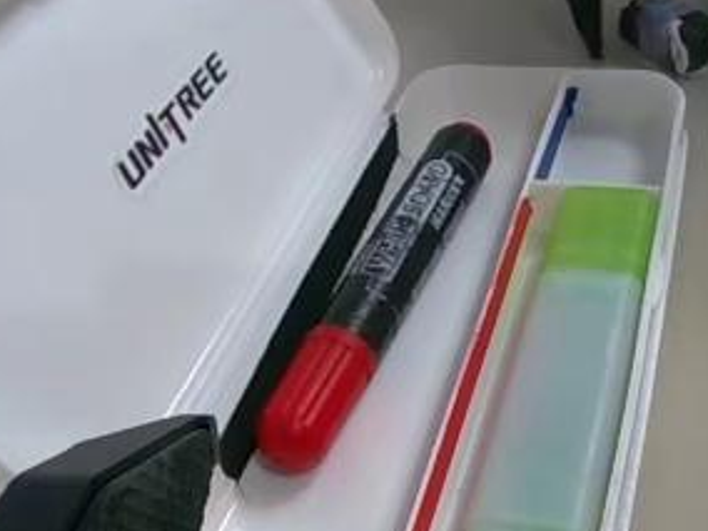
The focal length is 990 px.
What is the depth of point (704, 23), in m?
0.317
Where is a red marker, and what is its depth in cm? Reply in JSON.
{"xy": [370, 305], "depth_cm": 23.3}
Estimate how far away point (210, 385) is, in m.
0.212
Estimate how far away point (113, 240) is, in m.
0.198
